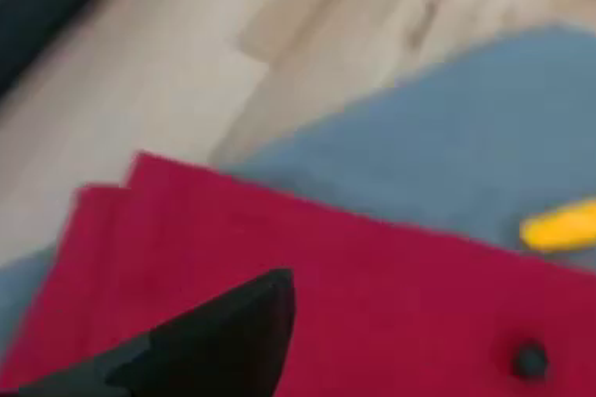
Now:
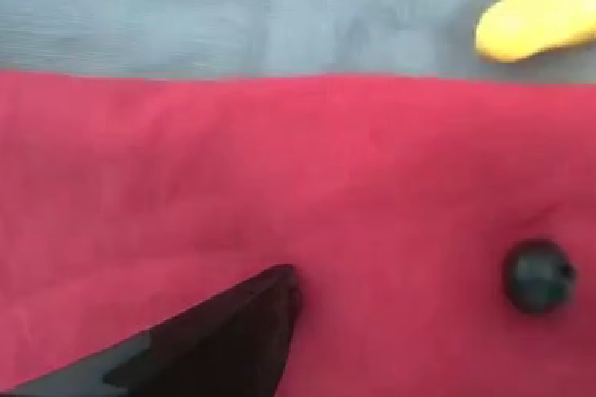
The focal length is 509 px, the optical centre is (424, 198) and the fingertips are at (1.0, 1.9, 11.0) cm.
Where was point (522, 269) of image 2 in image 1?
[524, 354]
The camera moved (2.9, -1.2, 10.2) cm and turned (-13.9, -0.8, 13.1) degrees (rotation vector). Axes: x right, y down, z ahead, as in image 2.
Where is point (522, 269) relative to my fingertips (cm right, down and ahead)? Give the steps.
Match in image 1: (524, 354)
Lens distortion: small
Without the rotation = (524, 354) rotated by (13.9, 0.8, -13.1) degrees = (545, 201)
Shift in y = 201 − 269 = -68 px
Pixels from centre = 201 − 198 = 3 px
Depth = (focal length × move down − pixels from centre × move ahead) / shift = (509 × (-1.2) − 3 × 10.2) / (-68) = (-610.8 − 30.6) / (-68) = -641.4 / (-68) = 9.4 cm
Right of the camera = (x − centre x) × depth / focal length = (522 − 424) × 9.4 / 509 = 1.8 cm
Down from the camera = (y − centre y) × depth / focal length = (269 − 198) × 9.4 / 509 = 1.3 cm
From the fingertips = (right, down, depth) − fingertips = (1.8, 1.3, 9.4) − (1.0, 1.9, 11.0) = (0.8, -0.6, -1.6) cm
Between the fingers? maybe
